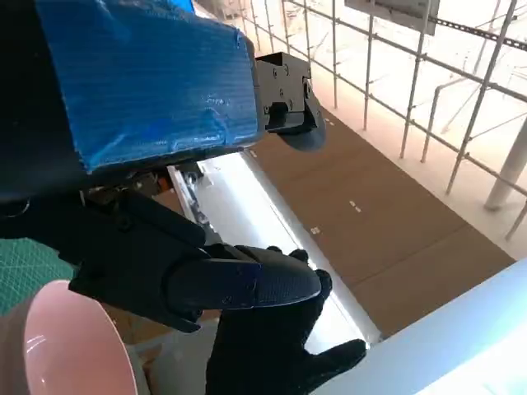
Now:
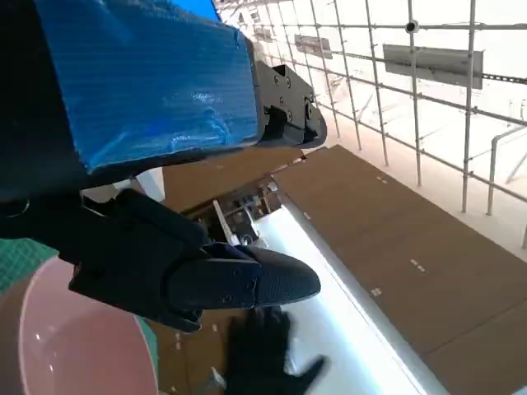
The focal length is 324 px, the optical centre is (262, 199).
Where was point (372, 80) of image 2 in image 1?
[330, 14]
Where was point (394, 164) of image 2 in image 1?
[343, 106]
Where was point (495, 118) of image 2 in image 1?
[441, 66]
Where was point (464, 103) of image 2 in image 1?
[415, 48]
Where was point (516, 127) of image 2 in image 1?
[458, 79]
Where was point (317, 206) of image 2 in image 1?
[264, 145]
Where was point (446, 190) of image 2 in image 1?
[388, 136]
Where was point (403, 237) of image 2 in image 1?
[345, 179]
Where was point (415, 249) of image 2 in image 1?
[354, 191]
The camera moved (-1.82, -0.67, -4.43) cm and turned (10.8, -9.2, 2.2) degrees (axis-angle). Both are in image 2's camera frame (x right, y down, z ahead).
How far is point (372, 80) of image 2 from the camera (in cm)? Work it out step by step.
Match in image 1: (330, 14)
Lens distortion: small
Without the rotation = (330, 14) rotated by (-10.8, 9.2, -2.2) degrees = (372, 79)
Parallax in y = 79 - 80 = -1 px, too small to triangulate
Estimated depth: about 363.1 cm
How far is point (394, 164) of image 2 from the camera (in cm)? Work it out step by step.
Match in image 1: (343, 106)
Lens distortion: small
Without the rotation = (343, 106) rotated by (-10.8, 9.2, -2.2) degrees = (394, 162)
Parallax in y = 162 - 164 = -2 px, too small to triangulate
Estimated depth: about 369.2 cm
